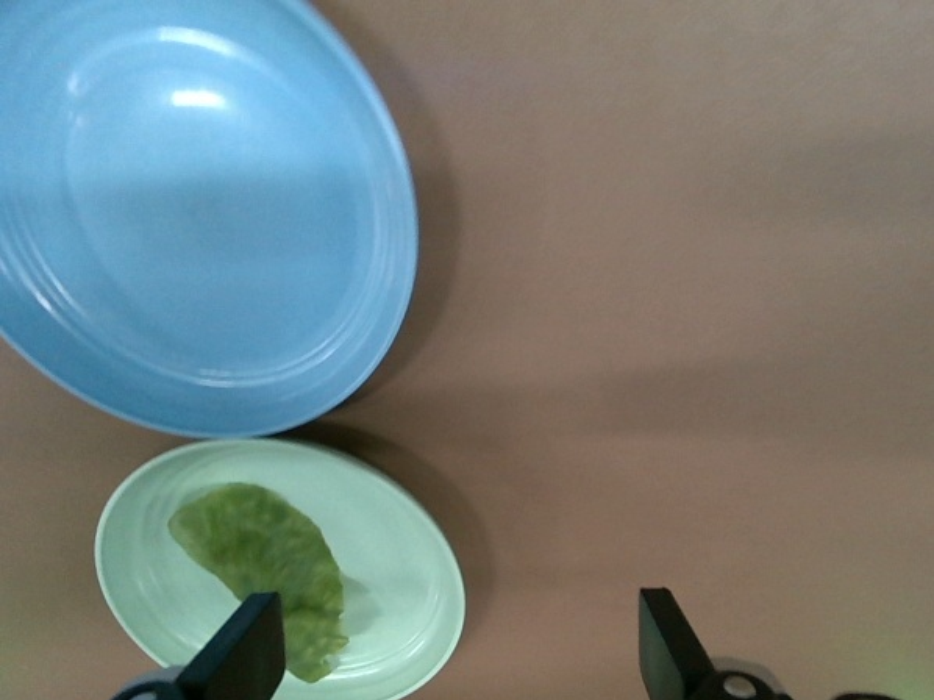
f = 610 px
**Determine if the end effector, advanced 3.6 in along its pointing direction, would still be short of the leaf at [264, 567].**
yep

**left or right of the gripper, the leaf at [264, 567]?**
left

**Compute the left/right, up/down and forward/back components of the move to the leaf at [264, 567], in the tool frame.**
left by 4.6 in, then down by 2.4 in, then forward by 6.0 in

